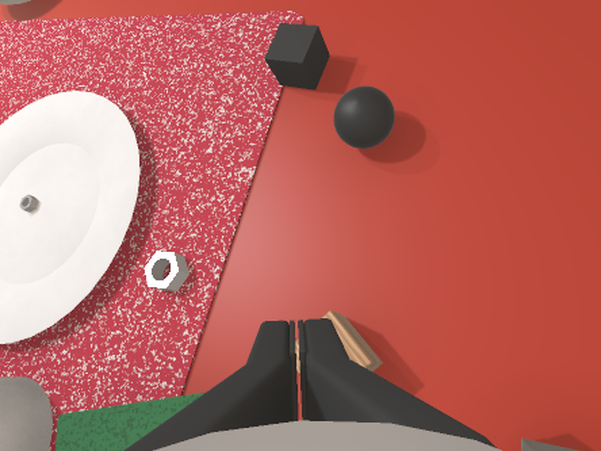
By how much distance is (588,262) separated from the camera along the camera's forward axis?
22.2cm

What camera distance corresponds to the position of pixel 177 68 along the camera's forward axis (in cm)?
37.2

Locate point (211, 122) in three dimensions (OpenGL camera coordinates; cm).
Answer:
(-7.2, 8.4, -33.8)

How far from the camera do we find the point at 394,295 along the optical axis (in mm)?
250

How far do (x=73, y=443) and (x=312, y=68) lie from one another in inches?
11.50

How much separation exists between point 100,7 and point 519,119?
0.431 meters

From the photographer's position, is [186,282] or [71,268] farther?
[71,268]

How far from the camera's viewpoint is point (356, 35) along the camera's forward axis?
31.9 cm

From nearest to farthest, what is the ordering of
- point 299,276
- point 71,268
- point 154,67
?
1. point 299,276
2. point 71,268
3. point 154,67

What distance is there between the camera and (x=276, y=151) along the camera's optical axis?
0.311 meters

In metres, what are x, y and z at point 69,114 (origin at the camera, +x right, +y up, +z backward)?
(-0.214, 0.103, -0.384)

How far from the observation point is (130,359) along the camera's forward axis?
294mm

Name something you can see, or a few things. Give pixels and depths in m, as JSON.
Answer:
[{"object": "cube", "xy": [298, 56], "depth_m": 0.288}, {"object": "plate", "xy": [65, 228], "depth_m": 0.350}, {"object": "nut", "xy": [160, 267], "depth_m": 0.304}, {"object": "ball", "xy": [364, 117], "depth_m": 0.252}]

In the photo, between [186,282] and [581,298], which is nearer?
[581,298]

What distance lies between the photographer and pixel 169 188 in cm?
33.1

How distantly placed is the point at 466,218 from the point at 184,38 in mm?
296

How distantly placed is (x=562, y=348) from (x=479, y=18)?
0.221 metres

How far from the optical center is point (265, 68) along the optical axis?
0.337 meters
